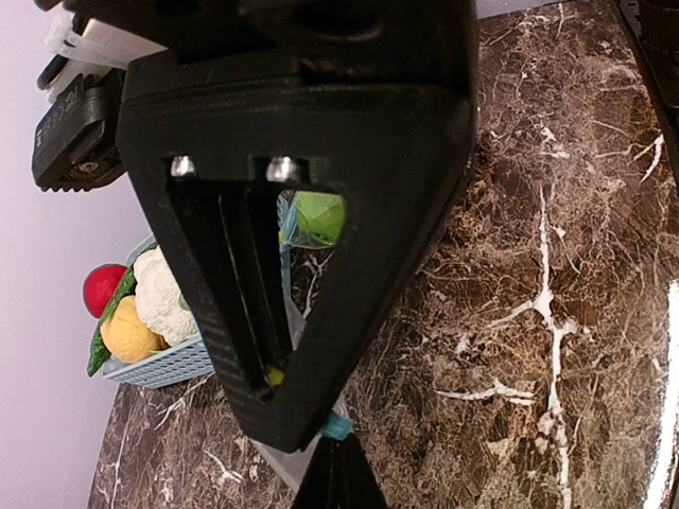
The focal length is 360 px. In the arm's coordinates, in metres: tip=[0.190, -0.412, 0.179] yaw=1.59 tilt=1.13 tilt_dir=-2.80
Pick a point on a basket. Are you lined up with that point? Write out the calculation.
Basket: pixel (185, 361)
Going straight down, the gripper lands at: (339, 449)
Error right in the picture ≈ -0.265 m
Error up in the picture ≈ 0.104 m
Picture right, in the arm's axes = (cos(yaw), sin(yaw)) = (cos(1.59), sin(1.59)) = (-0.019, 1.000)
Picture up, in the arm's axes = (-sin(yaw), cos(yaw)) = (-1.000, -0.019)
Move = error right · picture right + error up · picture up = -0.265 · (-0.019, 1.000) + 0.104 · (-1.000, -0.019) = (-0.099, -0.267) m
New position = tip + move = (0.190, -0.412) + (-0.099, -0.267) = (0.091, -0.679) m
Length of the move = √((-0.099)² + (-0.267)²) = 0.285 m
Lined up (within 0.02 m)? 0.285 ≥ 0.02, so no
